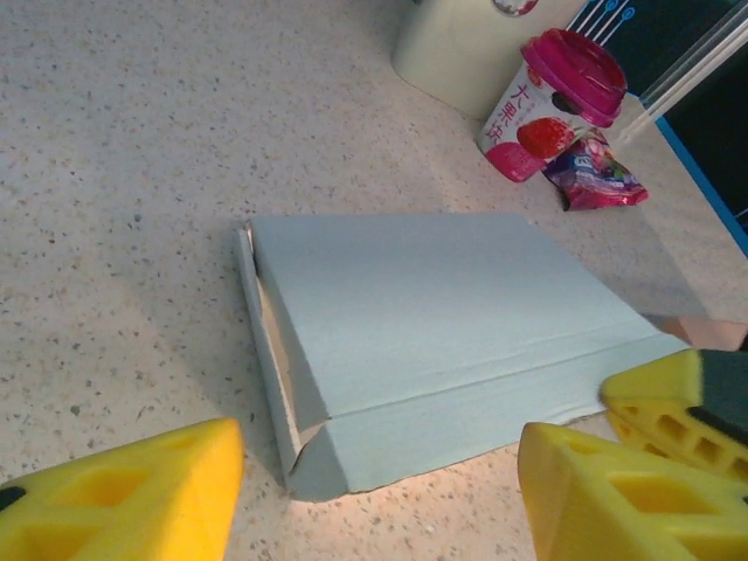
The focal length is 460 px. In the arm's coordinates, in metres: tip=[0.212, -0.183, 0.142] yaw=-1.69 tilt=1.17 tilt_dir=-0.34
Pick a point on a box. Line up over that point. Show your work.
Box: pixel (444, 321)
Spot straight below the gripper: (236, 530)
Gap right in the picture ≈ 0.064 m
Gap up in the picture ≈ 0.080 m
Picture right, in the arm's axes = (cos(yaw), sin(yaw)) = (cos(-1.69), sin(-1.69)) = (-0.119, -0.993)
Picture up, in the arm's axes = (-sin(yaw), cos(yaw)) = (0.993, -0.119)
Move = gap right × picture right + gap up × picture up = 0.064 × (-0.119, -0.993) + 0.080 × (0.993, -0.119) = (0.072, -0.073) m
New position = tip + move = (0.212, -0.183) + (0.072, -0.073) = (0.284, -0.256) m
Distance to move = √(0.072² + (-0.073)²) = 0.103 m
Lined up before the move (within 0.02 m)? 0.103 ≥ 0.02, so no
